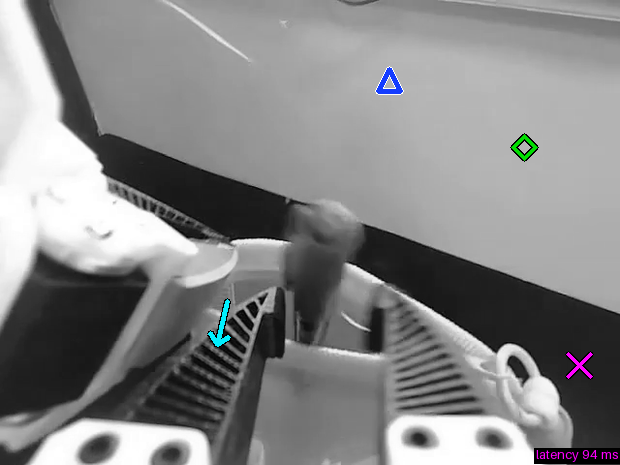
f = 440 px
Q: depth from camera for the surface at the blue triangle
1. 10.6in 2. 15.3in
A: 2
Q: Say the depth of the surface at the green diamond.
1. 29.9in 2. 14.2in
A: 2
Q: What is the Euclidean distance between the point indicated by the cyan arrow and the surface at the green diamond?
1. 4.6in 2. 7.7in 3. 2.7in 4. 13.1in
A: 4
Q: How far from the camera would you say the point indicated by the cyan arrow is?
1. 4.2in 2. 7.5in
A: 1
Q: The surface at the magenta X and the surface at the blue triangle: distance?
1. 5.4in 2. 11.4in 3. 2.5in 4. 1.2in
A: 2
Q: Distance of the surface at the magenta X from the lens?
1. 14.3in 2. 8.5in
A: 1
